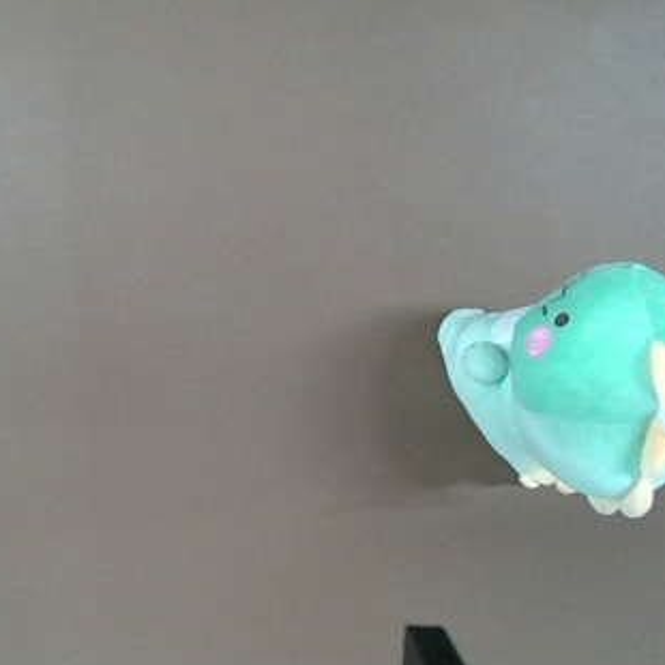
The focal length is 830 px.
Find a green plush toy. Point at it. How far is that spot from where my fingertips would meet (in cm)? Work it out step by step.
Where the fingertips would meet: at (167, 646), depth ~ 16.4 cm
Green plush toy: at (595, 385), depth ~ 41.2 cm
Ahead = object depth - fingertip depth = 41.2 - 16.4 = 24.8 cm
Right of the fingertips ~ 19.7 cm
Down from the fingertips ~ -4.0 cm
Total distance = sqrt(ahead**2 + right**2 + down**2) = sqrt(24.8**2 + 19.7**2 + (-4.0)**2) = 31.9 cm
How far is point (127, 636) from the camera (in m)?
0.612
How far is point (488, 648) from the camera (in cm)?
61.4
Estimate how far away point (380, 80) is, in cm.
56.0
